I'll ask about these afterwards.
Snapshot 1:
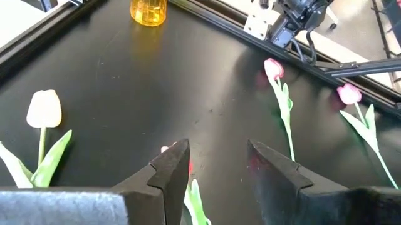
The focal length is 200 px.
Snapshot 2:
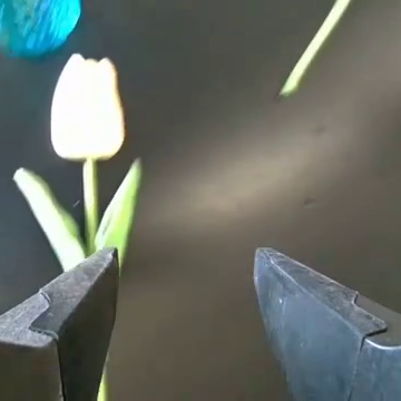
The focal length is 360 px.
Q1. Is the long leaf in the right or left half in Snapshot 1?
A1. left

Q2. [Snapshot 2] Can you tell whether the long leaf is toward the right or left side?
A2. left

